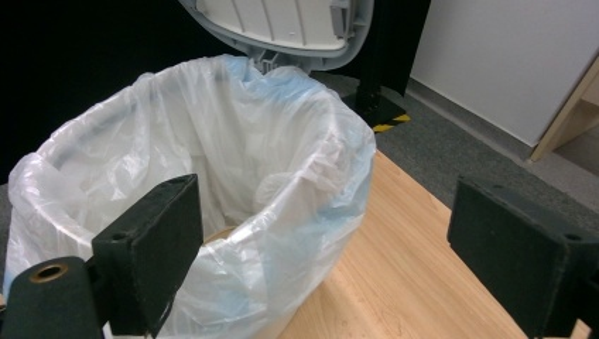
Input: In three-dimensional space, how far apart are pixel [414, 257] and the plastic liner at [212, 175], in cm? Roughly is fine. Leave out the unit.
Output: 28
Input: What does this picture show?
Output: A bin with its lid open and a translucent white bag inside stands on a wood-look surface, with dark gripper fingers in the foreground and a grey floor behind.
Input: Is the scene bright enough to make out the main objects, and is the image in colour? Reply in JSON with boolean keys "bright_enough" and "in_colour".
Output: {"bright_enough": true, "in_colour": true}
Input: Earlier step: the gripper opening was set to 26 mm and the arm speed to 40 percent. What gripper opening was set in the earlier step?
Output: 26 mm
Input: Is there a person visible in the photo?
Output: No, nobody can be seen in the photo.
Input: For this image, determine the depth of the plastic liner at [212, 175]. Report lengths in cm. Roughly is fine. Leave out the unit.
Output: 35
